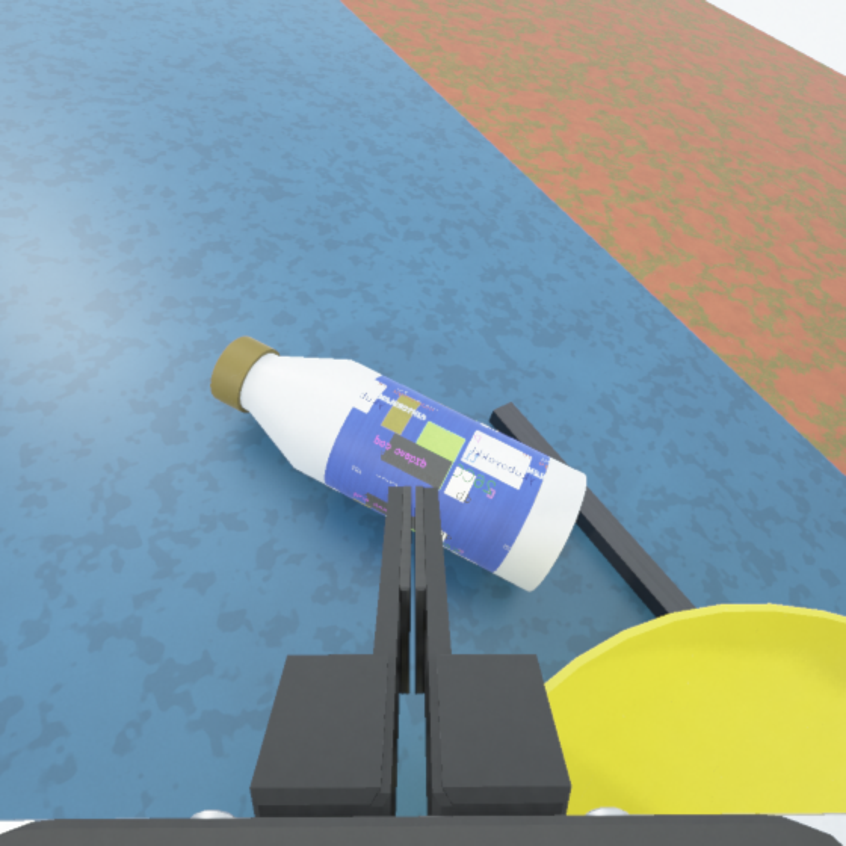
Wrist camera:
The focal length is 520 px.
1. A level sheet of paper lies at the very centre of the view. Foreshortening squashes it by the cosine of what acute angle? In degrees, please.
roughly 37°
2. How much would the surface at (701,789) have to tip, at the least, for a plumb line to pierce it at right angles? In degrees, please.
roughly 46°
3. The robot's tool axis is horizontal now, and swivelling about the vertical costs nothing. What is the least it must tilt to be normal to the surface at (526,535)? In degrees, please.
roughly 44°
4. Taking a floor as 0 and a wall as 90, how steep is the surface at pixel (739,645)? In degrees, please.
roughly 69°
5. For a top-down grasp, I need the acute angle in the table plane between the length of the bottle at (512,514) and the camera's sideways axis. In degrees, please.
roughly 26°
